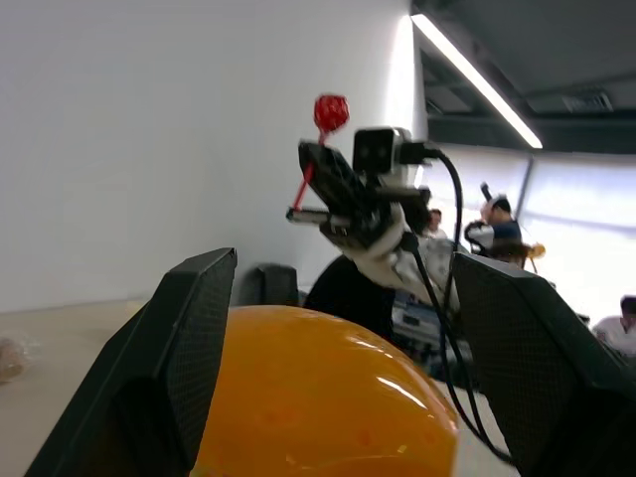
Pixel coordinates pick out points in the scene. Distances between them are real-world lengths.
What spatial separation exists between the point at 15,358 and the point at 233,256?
0.490m

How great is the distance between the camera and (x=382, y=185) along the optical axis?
1.094 ft

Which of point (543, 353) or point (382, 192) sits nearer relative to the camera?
point (543, 353)

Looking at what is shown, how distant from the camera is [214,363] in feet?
0.276

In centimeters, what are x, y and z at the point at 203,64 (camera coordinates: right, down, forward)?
(-24.4, -37.4, 82.6)

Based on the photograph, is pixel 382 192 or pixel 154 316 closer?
pixel 154 316

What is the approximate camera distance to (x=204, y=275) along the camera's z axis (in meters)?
0.077

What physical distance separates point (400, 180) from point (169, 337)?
0.298m

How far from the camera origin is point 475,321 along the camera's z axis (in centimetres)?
9.1

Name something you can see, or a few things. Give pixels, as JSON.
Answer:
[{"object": "ceiling light strip", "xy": [474, 74]}, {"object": "jar", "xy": [328, 397]}]

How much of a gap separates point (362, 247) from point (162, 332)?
258 mm

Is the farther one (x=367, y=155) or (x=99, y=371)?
(x=367, y=155)

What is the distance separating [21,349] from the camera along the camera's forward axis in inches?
18.61

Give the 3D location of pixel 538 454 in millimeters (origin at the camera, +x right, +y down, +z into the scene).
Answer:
(39, 38, 68)

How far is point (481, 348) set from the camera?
0.285 feet

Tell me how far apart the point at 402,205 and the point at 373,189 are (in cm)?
3.3

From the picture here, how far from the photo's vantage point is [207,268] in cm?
8.0

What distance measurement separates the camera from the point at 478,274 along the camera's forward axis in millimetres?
91
